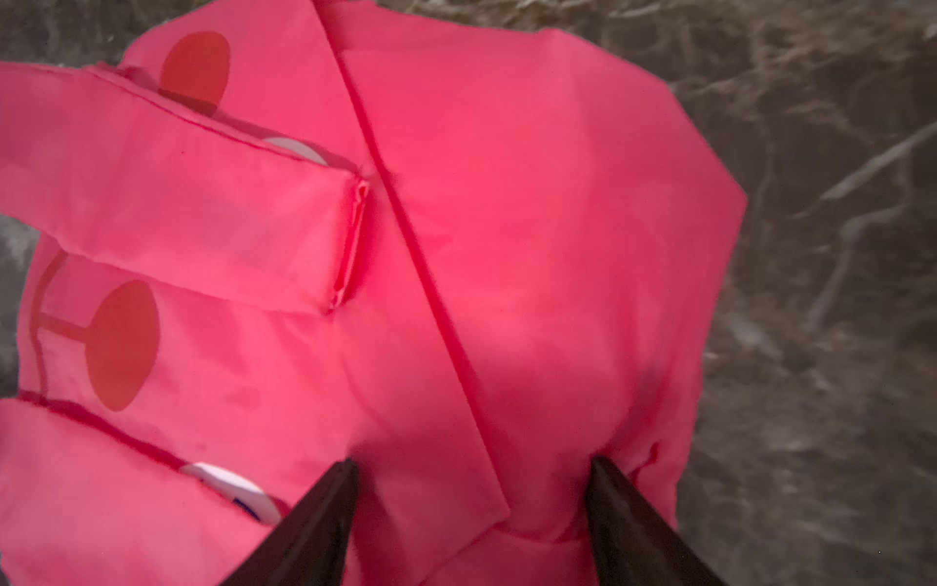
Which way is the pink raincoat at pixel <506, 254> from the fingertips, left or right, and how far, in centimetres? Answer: To be in line with the pink raincoat at pixel <506, 254>, the fingertips should slide 1.2 centimetres right.
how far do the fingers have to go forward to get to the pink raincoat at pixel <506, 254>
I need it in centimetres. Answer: Ignoring sideways offset, the pink raincoat at pixel <506, 254> is ahead of the fingertips along the gripper's pointing direction by 2.7 centimetres.
